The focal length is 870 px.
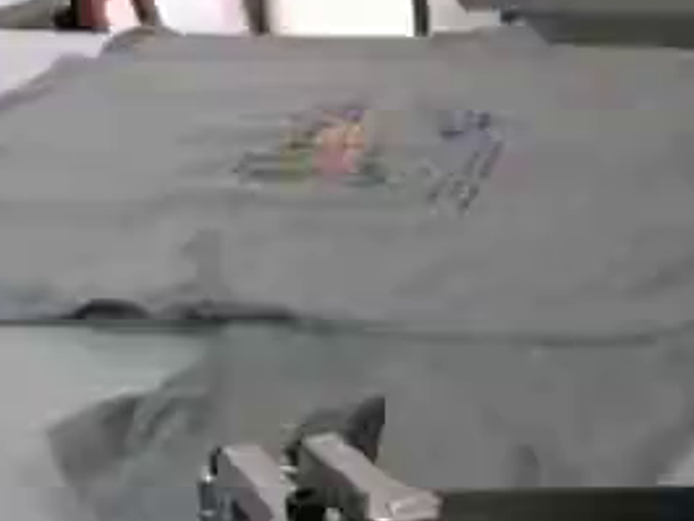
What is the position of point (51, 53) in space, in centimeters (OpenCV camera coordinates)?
(-25.1, -18.1, 82.2)

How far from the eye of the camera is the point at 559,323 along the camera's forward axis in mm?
340

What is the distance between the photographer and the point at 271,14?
2.111m

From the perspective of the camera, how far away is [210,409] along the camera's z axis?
0.327 metres

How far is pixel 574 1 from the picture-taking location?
3.810 ft

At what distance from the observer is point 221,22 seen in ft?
7.223

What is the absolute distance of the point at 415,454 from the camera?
290mm

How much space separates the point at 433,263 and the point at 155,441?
0.476 feet

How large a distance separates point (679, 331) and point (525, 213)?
125mm

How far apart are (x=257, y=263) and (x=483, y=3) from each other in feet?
3.003

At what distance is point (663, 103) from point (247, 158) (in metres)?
0.267

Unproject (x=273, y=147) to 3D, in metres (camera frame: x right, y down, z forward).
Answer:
(-0.042, -0.069, 0.549)

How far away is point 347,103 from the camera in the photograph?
0.607 meters

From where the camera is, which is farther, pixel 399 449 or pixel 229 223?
pixel 229 223

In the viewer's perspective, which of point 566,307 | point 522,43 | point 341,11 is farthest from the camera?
point 341,11

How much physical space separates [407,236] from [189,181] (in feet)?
0.492

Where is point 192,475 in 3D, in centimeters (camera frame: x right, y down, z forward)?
(-4.7, 6.8, 29.5)

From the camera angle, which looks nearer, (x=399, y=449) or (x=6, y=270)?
(x=399, y=449)

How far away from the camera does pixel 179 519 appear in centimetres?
28.0

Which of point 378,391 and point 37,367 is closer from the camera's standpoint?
point 378,391

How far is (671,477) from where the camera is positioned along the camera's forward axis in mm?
259

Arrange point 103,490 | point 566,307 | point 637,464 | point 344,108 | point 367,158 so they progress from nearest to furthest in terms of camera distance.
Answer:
1. point 637,464
2. point 103,490
3. point 566,307
4. point 367,158
5. point 344,108

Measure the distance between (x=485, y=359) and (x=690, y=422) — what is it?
0.081 meters
